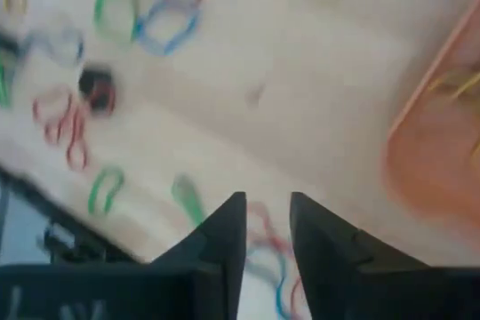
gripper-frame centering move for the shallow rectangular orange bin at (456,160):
153 millimeters right; 24 millimeters down
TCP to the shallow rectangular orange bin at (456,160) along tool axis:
111 millimeters
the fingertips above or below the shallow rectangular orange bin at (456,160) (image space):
below
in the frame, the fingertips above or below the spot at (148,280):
above
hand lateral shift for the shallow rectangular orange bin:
153 millimeters right
